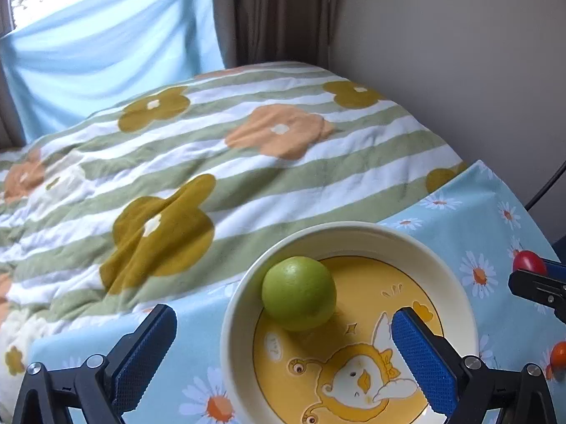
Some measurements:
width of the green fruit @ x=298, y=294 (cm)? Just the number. 5.1
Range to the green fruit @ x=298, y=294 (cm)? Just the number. 15.7
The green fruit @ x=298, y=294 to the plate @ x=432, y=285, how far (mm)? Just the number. 130
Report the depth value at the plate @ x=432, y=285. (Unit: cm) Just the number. 19.8
